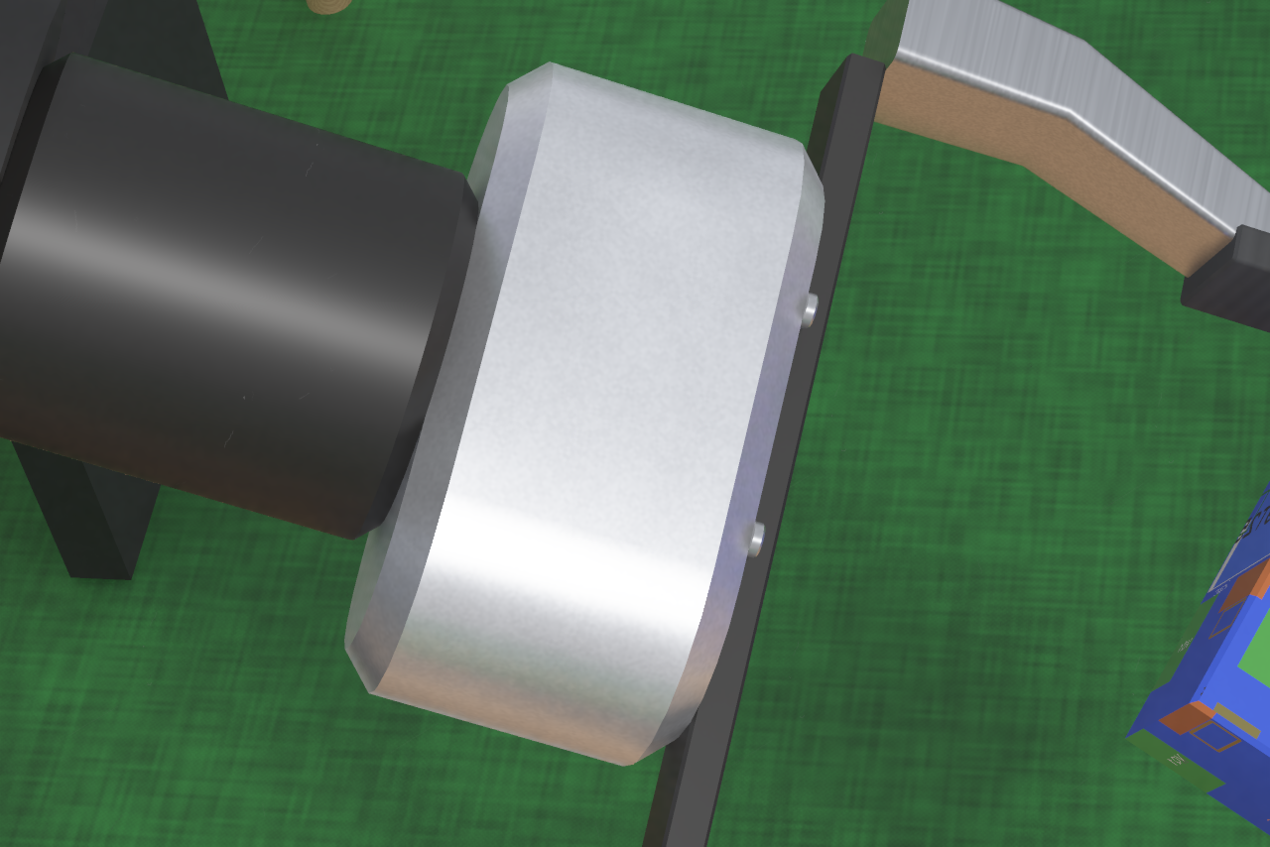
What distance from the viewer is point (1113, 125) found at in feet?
1.672

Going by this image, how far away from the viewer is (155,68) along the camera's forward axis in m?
1.808

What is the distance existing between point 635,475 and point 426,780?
49.13 inches

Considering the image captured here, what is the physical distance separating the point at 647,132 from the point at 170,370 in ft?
0.243

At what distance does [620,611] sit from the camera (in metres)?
0.460

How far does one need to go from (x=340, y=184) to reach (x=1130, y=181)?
4.78 inches

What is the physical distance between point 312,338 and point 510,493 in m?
0.033

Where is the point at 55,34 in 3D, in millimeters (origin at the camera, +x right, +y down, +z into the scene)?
(-79, -53, 479)

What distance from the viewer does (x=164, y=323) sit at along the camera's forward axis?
0.456 metres

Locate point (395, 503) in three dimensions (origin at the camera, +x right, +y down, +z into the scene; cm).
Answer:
(-3.2, 1.1, 47.0)

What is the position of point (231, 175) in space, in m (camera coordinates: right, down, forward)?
(-0.053, -0.033, 0.461)

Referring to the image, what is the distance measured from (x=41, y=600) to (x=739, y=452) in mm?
1376

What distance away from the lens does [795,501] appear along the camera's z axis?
177.4 cm

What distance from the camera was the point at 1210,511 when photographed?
1733mm

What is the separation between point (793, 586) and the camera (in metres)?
1.740

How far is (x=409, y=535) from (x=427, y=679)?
2.1 centimetres

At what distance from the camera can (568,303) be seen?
0.468 m

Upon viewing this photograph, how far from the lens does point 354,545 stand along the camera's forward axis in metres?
1.797
